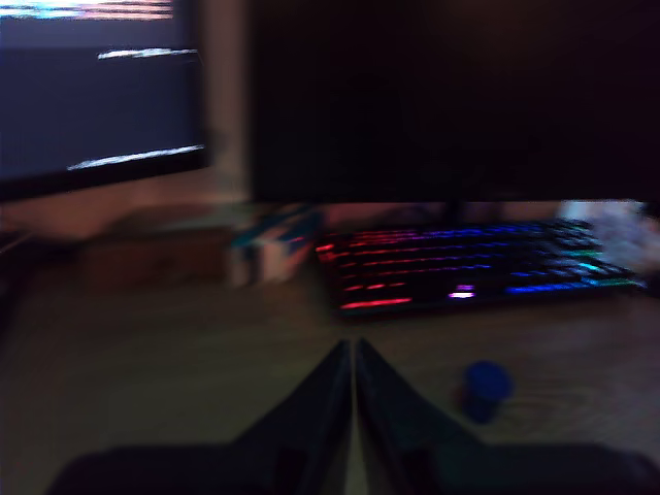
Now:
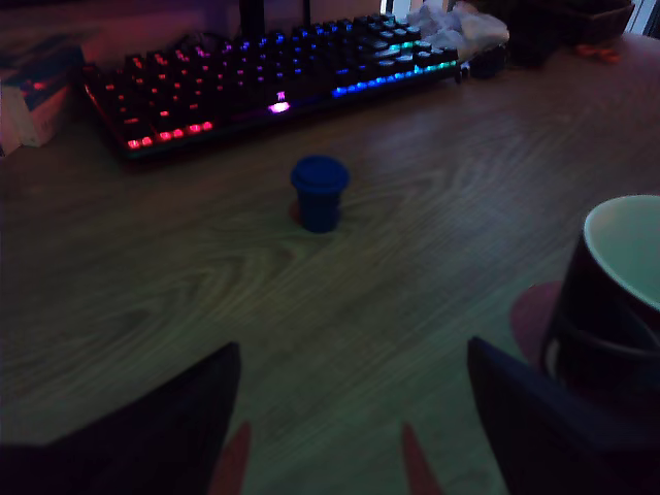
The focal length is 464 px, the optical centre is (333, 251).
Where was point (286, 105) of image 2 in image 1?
[466, 295]
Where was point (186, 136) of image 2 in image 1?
[386, 306]
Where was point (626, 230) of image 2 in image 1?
out of view
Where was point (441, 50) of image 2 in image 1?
[618, 267]
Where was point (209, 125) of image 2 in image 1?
[407, 300]
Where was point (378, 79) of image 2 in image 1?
[548, 285]
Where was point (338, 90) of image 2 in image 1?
[510, 288]
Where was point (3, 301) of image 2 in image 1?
[251, 408]
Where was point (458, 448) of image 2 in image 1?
out of view
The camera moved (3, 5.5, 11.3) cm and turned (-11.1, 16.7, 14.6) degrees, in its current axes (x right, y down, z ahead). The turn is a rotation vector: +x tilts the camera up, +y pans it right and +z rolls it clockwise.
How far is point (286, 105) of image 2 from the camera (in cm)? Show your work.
Same point in image 1: (466, 295)
Lens distortion: small
With the camera's turn undone = (466, 295) rotated by (11.1, -16.7, -14.6) degrees = (324, 188)
Shift in y = 188 − 105 = 83 px
Pixels from centre = 188 − 251 = -63 px
Depth = (focal length × move down − pixels from centre × move ahead) ÷ shift = (464 × 5.5 − (-63) × 11.3) ÷ 83 = (2552 − (-711.9)) ÷ 83 = 3263.9 ÷ 83 = 39.3 cm
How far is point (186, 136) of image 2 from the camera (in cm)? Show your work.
Same point in image 1: (386, 306)
Lens distortion: small
With the camera's turn undone = (386, 306) rotated by (11.1, -16.7, -14.6) degrees = (251, 218)
Shift in y = 218 − 136 = 82 px
Pixels from centre = 218 − 251 = -33 px
Depth = (focal length × move down − pixels from centre × move ahead) ÷ shift = (464 × 5.5 − (-33) × 11.3) ÷ 82 = (2552 − (-372.9)) ÷ 82 = 2924.9 ÷ 82 = 35.7 cm
